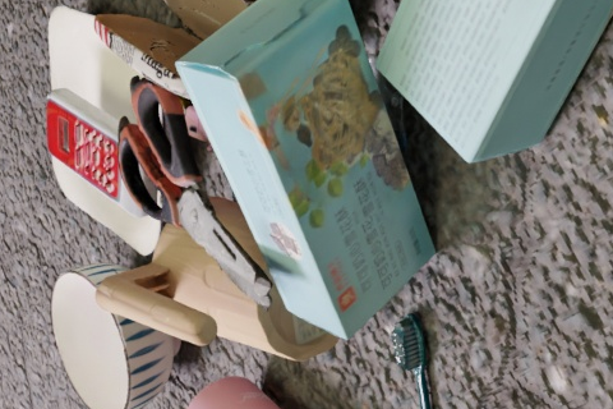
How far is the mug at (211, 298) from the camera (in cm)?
69.5
